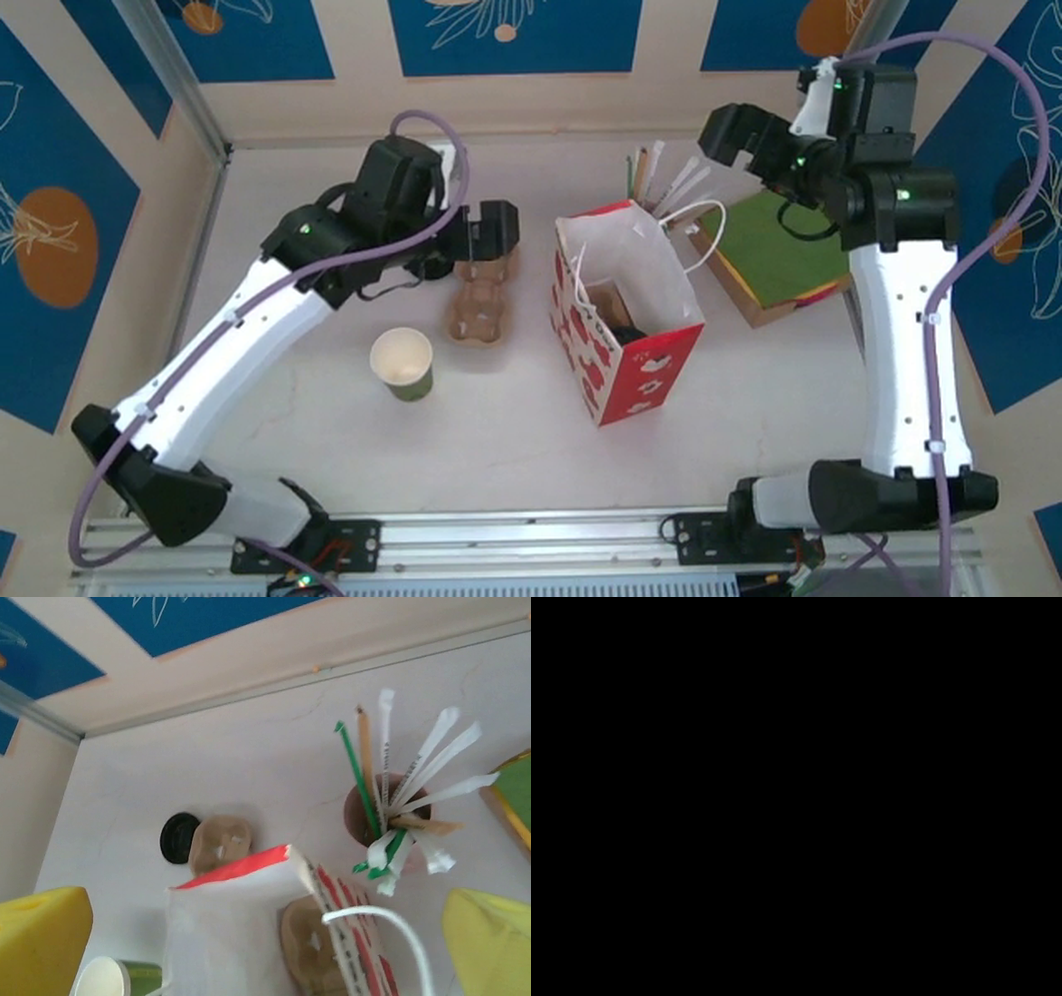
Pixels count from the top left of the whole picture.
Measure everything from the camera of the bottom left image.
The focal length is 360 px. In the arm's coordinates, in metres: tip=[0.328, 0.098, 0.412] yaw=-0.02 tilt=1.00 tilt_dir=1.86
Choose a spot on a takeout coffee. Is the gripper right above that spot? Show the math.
Takeout coffee: at (308, 952)
Where the gripper would land: (411, 944)
Gap right in the picture ≈ -0.124 m
Gap up in the picture ≈ -0.007 m
Picture right, in the arm's axes = (cos(yaw), sin(yaw)) = (cos(-0.02), sin(-0.02)) = (1.000, -0.020)
Picture up, in the arm's axes = (-sin(yaw), cos(yaw)) = (0.020, 1.000)
Move = gap right × picture right + gap up × picture up = -0.124 × (1.000, -0.020) + (-0.007) × (0.020, 1.000) = (-0.124, -0.005) m
New position = tip + move = (0.328, 0.098) + (-0.124, -0.005) = (0.204, 0.093) m
Distance to move = √((-0.124)² + (-0.005)²) = 0.124 m
Lined up (within 0.02 m)? 0.124 ≥ 0.02, so no
